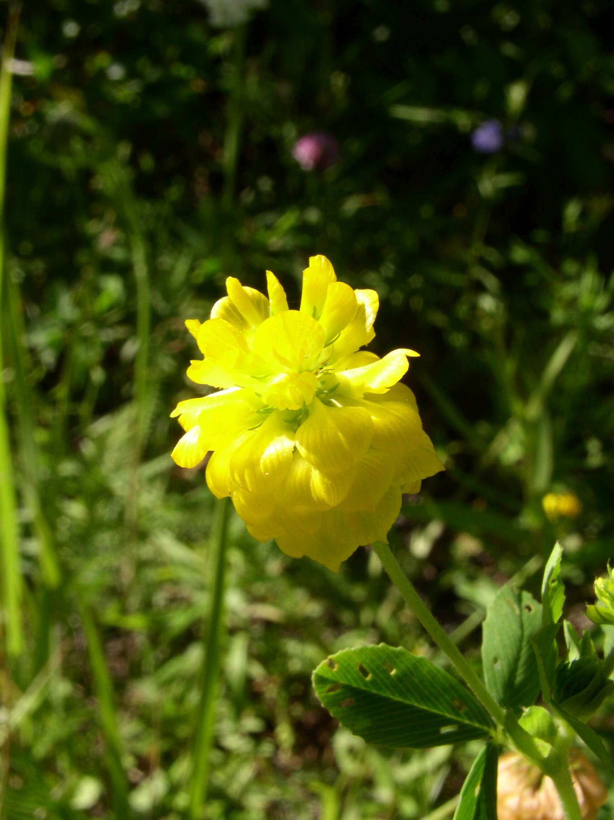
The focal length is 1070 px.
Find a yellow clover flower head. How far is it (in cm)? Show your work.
Position in the image: (305, 416)
Edges: (233, 278), (351, 551)
Size in pixels = √((351 - 233)² + (551 - 278)²) = 297 px
Real size ≈ 1.6 cm
Depth = focal length · real size / size in pixels = 1070 · 1.6 / 297 = 5.8 cm
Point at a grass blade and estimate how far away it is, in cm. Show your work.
Position in the image: (107, 716)
Edges: (84, 604), (125, 819)
Size in pixels = √((125 - 84)² + (819 - 604)²) = 219 px
Real size ≈ 2.0 cm
Depth = focal length · real size / size in pixels = 1070 · 2.0 / 219 = 9.8 cm
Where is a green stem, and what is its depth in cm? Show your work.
Position in the image: (458, 658)
Edges: (373, 543), (545, 772)
Size in pixels = √((545 - 373)² + (772 - 543)²) = 286 px
Real size ≈ 1.5 cm
Depth = focal length · real size / size in pixels = 1070 · 1.5 / 286 = 5.6 cm
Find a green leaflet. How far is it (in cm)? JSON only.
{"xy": [511, 647], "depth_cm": 6.7}
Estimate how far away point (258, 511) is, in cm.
5.7
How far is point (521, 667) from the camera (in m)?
0.07
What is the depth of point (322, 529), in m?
0.06
